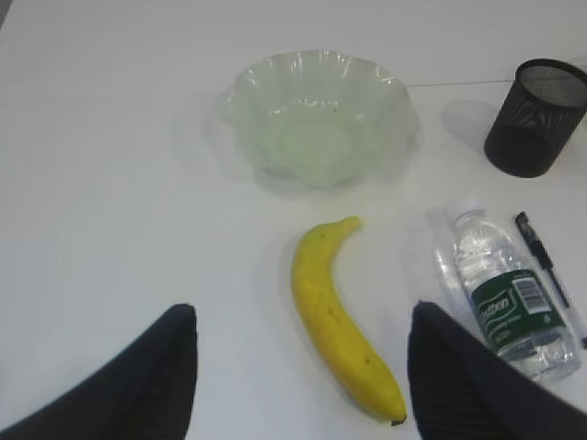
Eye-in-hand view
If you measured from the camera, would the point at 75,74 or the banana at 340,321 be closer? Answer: banana at 340,321
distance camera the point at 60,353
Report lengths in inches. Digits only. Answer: 16.2
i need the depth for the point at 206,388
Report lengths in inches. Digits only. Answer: 15.8
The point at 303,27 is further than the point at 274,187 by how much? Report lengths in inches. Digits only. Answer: 7.3
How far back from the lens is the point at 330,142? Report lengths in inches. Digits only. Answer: 22.7
